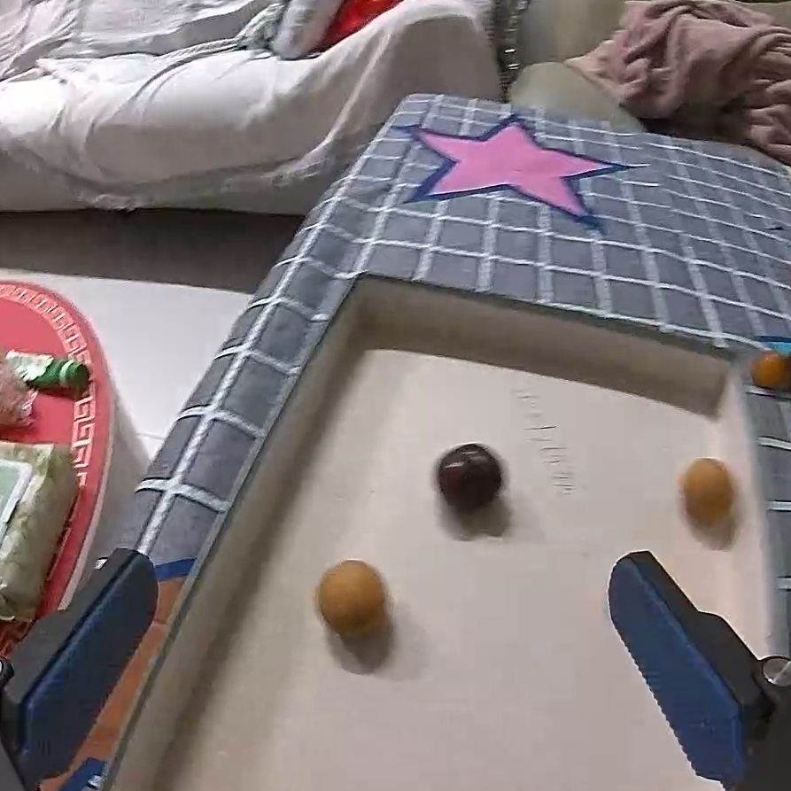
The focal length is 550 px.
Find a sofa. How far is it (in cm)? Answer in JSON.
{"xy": [164, 84], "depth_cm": 98.9}
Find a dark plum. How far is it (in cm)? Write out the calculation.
Position in the image: (469, 474)
Opposite edges: (437, 492), (502, 465)
Size in pixels = √((502 - 437)² + (492 - 465)²) = 70 px
Physical size ≈ 2.8 cm
Distance from the camera = focal length × physical size / size in pixels = 550 × 2.8 / 70 = 22.0 cm
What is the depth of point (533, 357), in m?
0.277
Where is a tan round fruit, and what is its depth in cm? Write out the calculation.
Position in the image: (352, 595)
Opposite edges: (321, 620), (386, 584)
Size in pixels = √((386 - 321)² + (620 - 584)²) = 74 px
Physical size ≈ 2.5 cm
Distance from the camera = focal length × physical size / size in pixels = 550 × 2.5 / 74 = 18.6 cm
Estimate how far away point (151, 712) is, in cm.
14.4
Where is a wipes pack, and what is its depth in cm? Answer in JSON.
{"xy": [4, 509], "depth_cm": 36.4}
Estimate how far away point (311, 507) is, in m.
0.225
